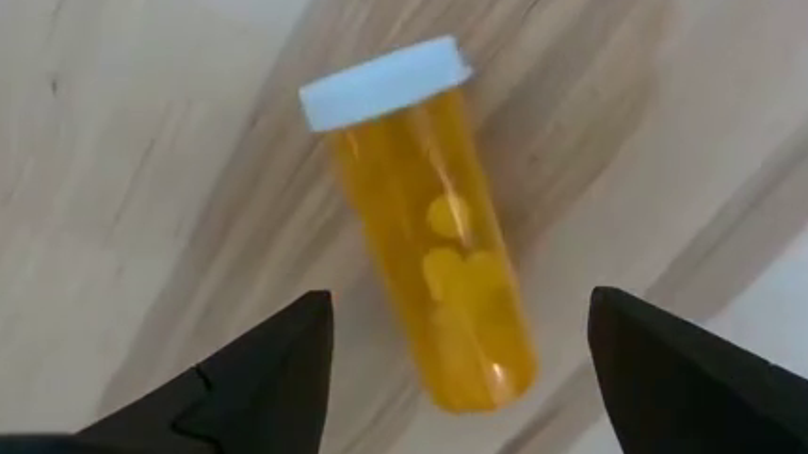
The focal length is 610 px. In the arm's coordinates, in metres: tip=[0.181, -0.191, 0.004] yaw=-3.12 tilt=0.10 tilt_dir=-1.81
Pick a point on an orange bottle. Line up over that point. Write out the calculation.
Orange bottle: pixel (428, 243)
Going straight down, the gripper lands at: (461, 317)
Error right in the image ≈ -0.007 m
Error up in the image ≈ 0.014 m
Image right, in the arm's axes = (cos(yaw), sin(yaw)) = (cos(-3.12), sin(-3.12)) = (-1.000, -0.022)
Image up, in the arm's axes = (-sin(yaw), cos(yaw)) = (0.022, -1.000)
Move = error right * image right + error up * image up = -0.007 * (-1.000, -0.022) + 0.014 * (0.022, -1.000) = (0.007, -0.014) m
Goal = tip + move = (0.181, -0.191) + (0.007, -0.014) = (0.188, -0.205) m
Length of the move = sqrt(0.007^2 + (-0.014)^2) = 0.016 m
Lined up before the move (within 0.02 m)? 0.016 < 0.02, so yes
